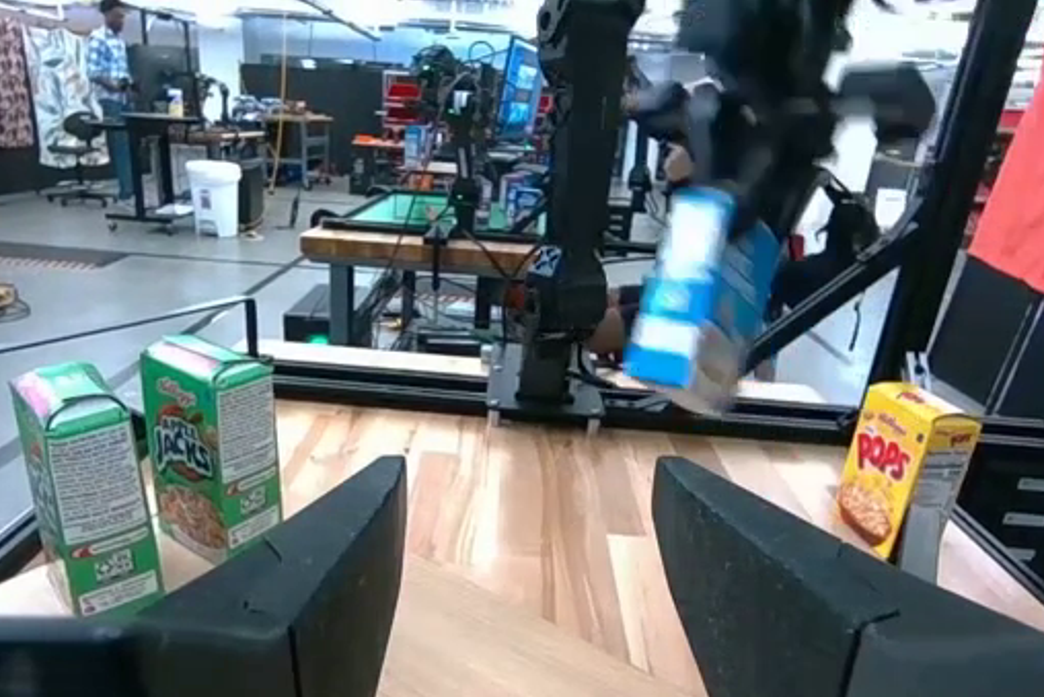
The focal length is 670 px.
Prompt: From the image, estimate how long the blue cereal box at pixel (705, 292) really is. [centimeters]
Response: The estimate for the length of the blue cereal box at pixel (705, 292) is 11.7 centimeters.

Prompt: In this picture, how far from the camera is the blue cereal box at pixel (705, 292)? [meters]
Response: In this image, the depth of the blue cereal box at pixel (705, 292) is roughly 0.387 meters.

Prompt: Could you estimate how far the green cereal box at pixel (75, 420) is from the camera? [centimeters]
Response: The distance between the lens and the green cereal box at pixel (75, 420) is 30.1 centimeters.

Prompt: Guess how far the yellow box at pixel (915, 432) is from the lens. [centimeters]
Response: The camera sees the yellow box at pixel (915, 432) at a depth of 50.1 centimeters.

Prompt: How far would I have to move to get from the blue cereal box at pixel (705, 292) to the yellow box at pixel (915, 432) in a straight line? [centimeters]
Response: The vector from the blue cereal box at pixel (705, 292) to the yellow box at pixel (915, 432) has a length of 24.8 centimeters.

